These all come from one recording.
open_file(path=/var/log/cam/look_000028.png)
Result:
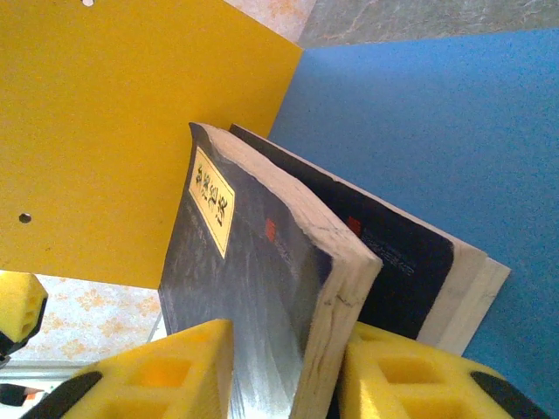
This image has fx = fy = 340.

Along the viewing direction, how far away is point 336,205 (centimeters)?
11.3
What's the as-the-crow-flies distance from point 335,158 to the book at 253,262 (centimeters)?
9.6
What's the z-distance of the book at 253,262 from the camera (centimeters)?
9.9
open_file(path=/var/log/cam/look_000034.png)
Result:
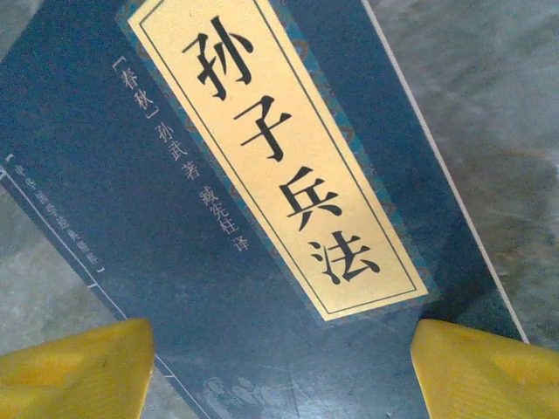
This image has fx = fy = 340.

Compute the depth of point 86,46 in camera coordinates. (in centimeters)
8.6
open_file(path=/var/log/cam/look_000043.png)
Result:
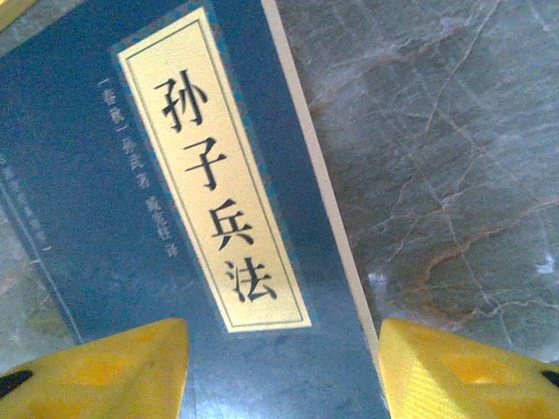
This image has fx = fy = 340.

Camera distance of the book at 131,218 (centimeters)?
12.6
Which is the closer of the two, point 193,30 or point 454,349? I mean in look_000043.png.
point 454,349
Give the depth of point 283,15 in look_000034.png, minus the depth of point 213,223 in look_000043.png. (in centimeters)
-4.5
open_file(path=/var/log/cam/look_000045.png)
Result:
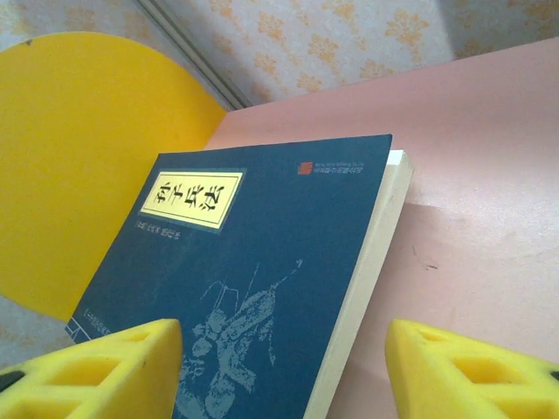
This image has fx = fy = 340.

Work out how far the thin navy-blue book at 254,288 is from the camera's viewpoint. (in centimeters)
12.9
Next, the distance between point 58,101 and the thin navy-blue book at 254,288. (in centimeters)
18.0
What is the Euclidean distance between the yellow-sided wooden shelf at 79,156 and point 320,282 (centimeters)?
18.9
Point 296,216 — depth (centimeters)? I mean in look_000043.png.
10.4
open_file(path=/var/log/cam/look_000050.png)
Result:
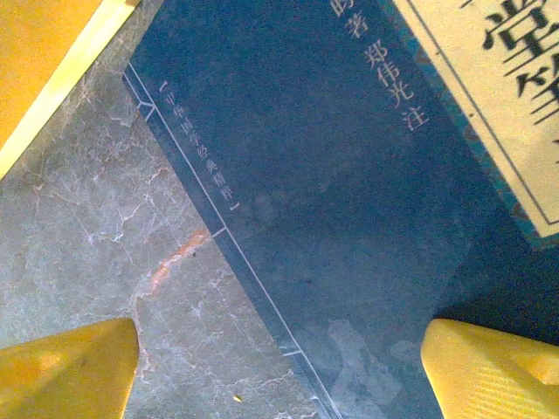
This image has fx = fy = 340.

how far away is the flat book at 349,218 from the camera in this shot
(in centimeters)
9.9
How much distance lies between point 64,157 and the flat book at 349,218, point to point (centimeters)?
15.6
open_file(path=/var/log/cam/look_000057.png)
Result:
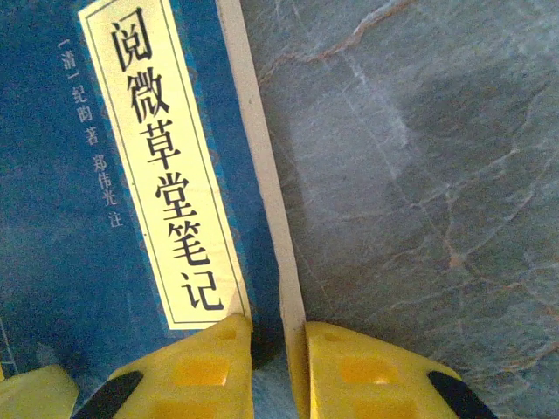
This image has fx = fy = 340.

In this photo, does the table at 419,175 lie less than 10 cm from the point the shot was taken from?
Yep.
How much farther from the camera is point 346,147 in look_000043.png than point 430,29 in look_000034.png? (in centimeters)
2.5
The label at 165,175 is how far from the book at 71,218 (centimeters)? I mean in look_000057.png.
4.1
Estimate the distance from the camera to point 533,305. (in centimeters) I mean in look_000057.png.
6.2
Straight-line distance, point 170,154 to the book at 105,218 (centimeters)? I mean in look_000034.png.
3.7
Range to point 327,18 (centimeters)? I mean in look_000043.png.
8.4
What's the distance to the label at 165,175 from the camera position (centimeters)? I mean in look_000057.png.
8.5
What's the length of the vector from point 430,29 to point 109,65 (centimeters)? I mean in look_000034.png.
7.6
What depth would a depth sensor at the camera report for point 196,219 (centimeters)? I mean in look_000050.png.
13.7
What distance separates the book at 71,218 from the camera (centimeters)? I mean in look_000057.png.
10.2
